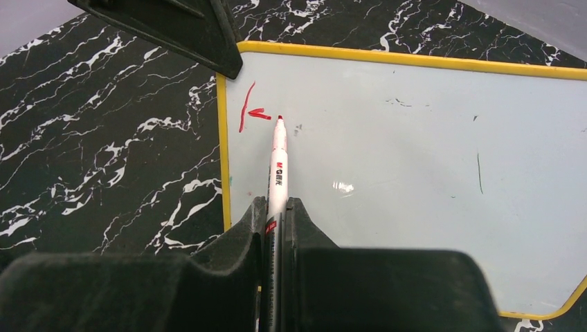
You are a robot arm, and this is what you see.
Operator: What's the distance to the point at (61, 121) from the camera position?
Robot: About 0.374 m.
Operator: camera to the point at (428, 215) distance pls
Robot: About 0.220 m.
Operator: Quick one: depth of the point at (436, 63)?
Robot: About 0.171 m.
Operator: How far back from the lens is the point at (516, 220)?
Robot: About 0.217 m.
